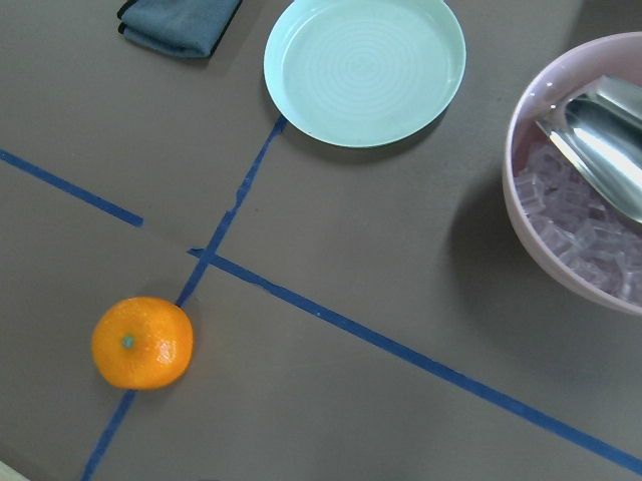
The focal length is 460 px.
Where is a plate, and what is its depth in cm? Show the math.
Position in the image: (362, 72)
Edge pixels: (264, 73), (462, 73)
Span in the image = 462 - 264 = 198 px
Actual span ≈ 18.3 cm
Depth = focal length * actual span / span in the image = 460 * 18.3 / 198 = 42.5 cm
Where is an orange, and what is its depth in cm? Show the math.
Position in the image: (143, 338)
Edge pixels: (92, 338), (192, 348)
Span in the image = sqrt((192 - 92)^2 + (348 - 338)^2) = 100 px
Actual span ≈ 7.4 cm
Depth = focal length * actual span / span in the image = 460 * 7.4 / 100 = 34.0 cm
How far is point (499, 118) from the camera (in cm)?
41.4
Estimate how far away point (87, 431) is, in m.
0.385
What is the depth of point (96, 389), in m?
0.394
